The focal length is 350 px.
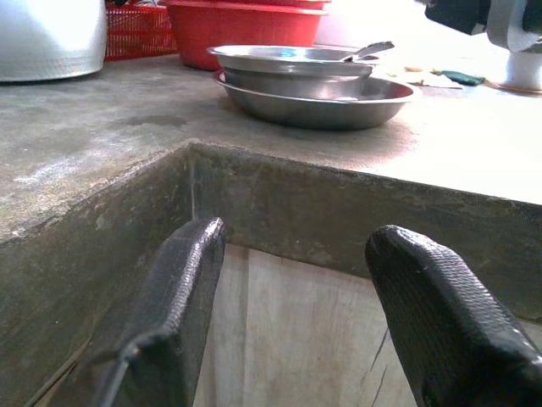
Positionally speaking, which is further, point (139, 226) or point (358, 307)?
point (358, 307)

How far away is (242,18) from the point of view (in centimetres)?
46.6

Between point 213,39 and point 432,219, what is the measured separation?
0.422 meters

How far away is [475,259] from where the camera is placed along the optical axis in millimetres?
206

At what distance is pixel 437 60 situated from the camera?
677 mm

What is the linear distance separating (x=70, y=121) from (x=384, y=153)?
0.771ft

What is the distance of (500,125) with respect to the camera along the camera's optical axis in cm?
33.7

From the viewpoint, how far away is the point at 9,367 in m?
0.138

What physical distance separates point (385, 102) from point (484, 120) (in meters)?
0.163

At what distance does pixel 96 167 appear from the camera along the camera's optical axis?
0.188 meters

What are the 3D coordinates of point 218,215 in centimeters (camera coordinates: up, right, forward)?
(-0.9, -4.2, 25.5)

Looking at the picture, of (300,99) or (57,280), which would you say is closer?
(57,280)

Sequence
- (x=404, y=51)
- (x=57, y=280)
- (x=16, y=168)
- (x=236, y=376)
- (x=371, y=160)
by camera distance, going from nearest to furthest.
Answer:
(x=57, y=280) < (x=16, y=168) < (x=371, y=160) < (x=236, y=376) < (x=404, y=51)

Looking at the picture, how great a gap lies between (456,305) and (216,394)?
43.9 cm

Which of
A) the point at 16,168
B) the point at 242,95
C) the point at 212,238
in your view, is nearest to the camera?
the point at 212,238

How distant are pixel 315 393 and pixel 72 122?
0.344 meters

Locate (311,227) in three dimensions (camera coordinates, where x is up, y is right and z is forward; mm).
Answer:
(-16, 24, 235)

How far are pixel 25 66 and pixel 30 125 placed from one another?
155 mm

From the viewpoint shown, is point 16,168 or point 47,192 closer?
point 47,192

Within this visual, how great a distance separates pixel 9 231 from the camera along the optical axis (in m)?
0.131

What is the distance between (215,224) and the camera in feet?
0.317

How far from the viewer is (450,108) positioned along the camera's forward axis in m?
0.389

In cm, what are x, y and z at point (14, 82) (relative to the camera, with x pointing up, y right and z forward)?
(13.2, -28.4, 37.1)
